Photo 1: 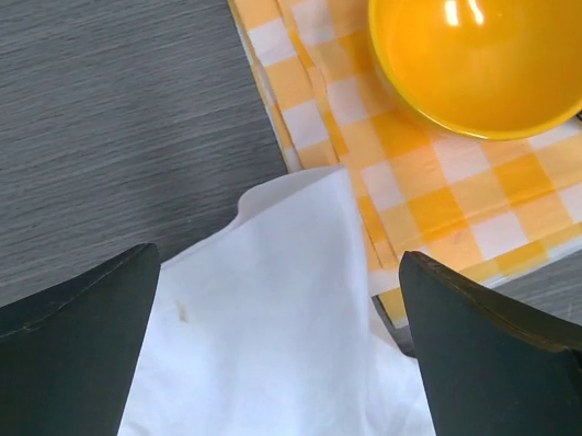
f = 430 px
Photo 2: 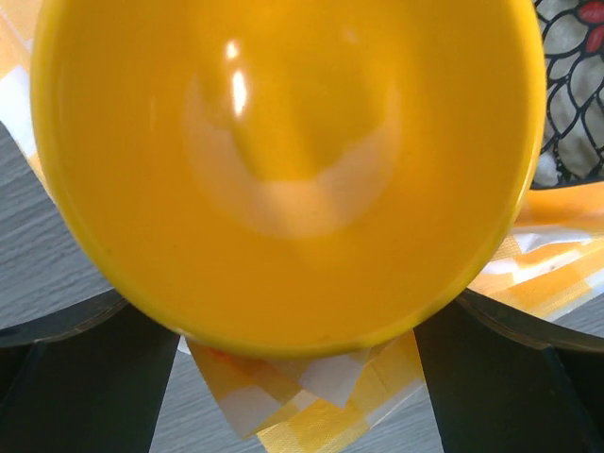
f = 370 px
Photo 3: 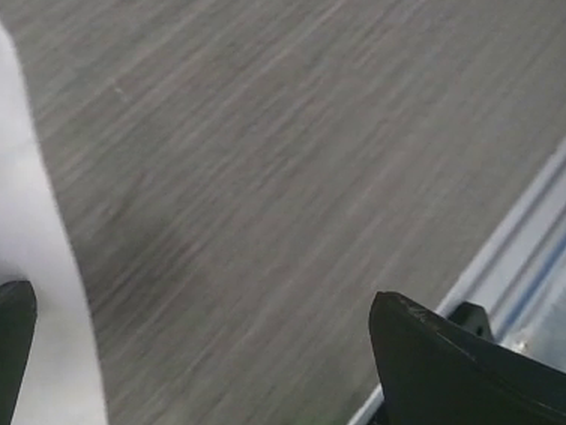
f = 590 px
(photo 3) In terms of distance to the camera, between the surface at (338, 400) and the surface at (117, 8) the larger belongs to the surface at (338, 400).
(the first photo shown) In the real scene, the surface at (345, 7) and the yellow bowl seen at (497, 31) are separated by 81mm, point to point.
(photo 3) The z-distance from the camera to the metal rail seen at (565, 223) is 371mm.
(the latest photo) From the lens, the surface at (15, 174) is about 140mm away.
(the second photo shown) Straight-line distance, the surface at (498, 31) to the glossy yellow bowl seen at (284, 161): 68mm.
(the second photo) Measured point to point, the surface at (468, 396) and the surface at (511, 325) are 25mm apart.
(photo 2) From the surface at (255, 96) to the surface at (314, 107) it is 19mm.
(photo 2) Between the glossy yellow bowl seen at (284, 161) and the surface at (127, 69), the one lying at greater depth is the glossy yellow bowl seen at (284, 161).
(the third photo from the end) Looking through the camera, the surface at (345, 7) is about 232mm away.
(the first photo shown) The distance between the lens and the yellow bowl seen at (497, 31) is 224mm.
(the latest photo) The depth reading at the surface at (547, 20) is 315mm.
